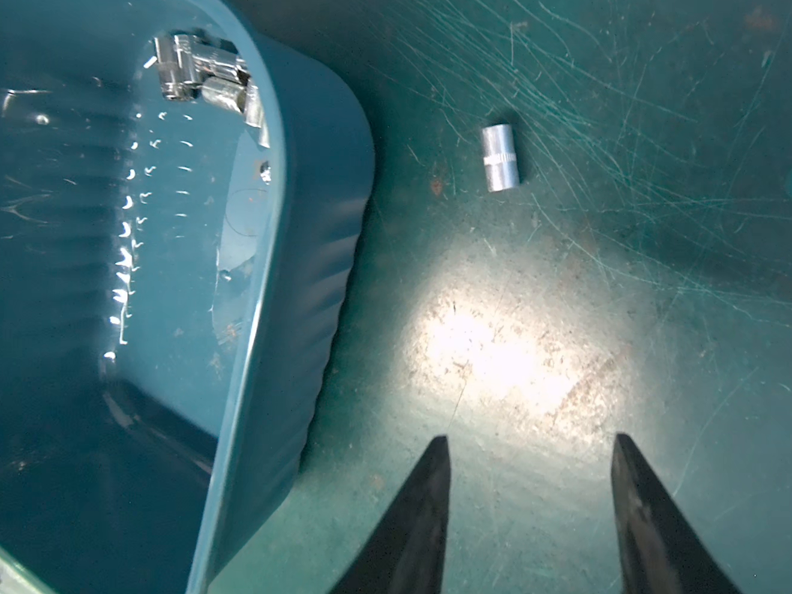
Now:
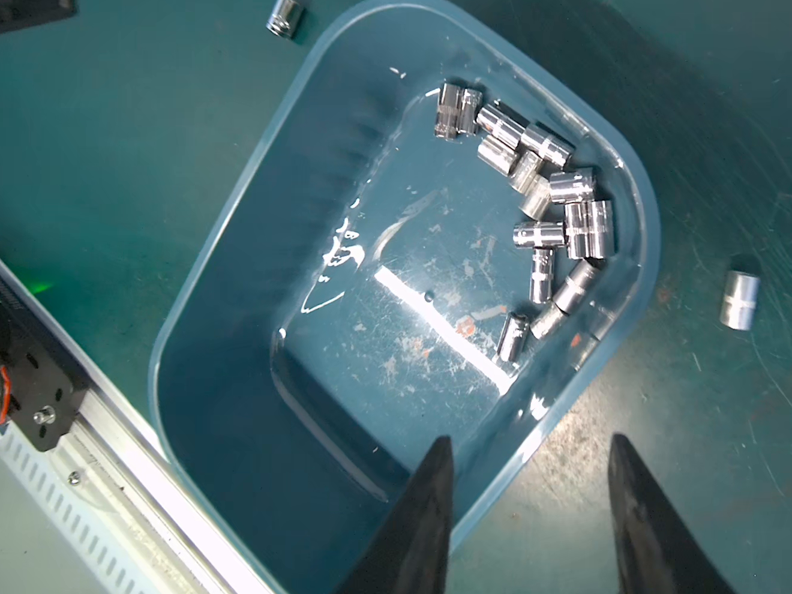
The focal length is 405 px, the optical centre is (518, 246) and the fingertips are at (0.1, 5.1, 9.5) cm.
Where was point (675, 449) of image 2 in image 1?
[499, 349]
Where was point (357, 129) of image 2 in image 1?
[85, 120]
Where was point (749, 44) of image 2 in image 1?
out of view
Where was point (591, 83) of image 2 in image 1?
out of view
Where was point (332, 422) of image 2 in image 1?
[186, 440]
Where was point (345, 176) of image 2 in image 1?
[99, 175]
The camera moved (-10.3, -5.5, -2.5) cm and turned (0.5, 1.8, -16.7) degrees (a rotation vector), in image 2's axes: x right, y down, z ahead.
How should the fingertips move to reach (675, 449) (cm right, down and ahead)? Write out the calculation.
Same point in image 1: (499, 349)
Lens distortion: small
Corrected for the turn = (499, 349) rotated by (-0.5, -1.8, 16.7) degrees = (457, 341)
Parallax in x = 457 - 675 = -218 px
Pixels from centre = 457 - 518 = -61 px
Depth = (focal length · move right - pixels from centre · move ahead) / parallax = (405 · (-10.3) - (-61) · (-2.5)) / (-218) = (-4171.5 - 152.5) / (-218) = -4324 / (-218) = 19.8 cm
Right of the camera ≈ 7.7 cm
Down from the camera ≈ 9.3 cm
Offset = (right, down, depth) - fingertips = (7.7, 9.3, 19.8) - (0.1, 5.1, 9.5) = (7.6, 4.2, 10.3) cm
Between the fingers? no
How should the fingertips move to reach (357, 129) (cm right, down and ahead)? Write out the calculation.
Same point in image 1: (85, 120)
Lens distortion: small
Corrected for the turn = (85, 120) rotated by (-0.5, -1.8, 16.7) degrees = (115, -5)
Parallax in x = 115 - 357 = -242 px
Pixels from centre = 115 - 518 = -403 px
Depth = (focal length · move right - pixels from centre · move ahead) / parallax = (405 · (-10.3) - (-403) · (-2.5)) / (-242) = (-4171.5 - 1007.5) / (-242) = -5179 / (-242) = 21.4 cm
Right of the camera ≈ -8.5 cm
Down from the camera ≈ -5.7 cm
Offset = (right, down, depth) - fingertips = (-8.5, -5.7, 21.4) - (0.1, 5.1, 9.5) = (-8.6, -10.8, 11.9) cm
Between the fingers? no
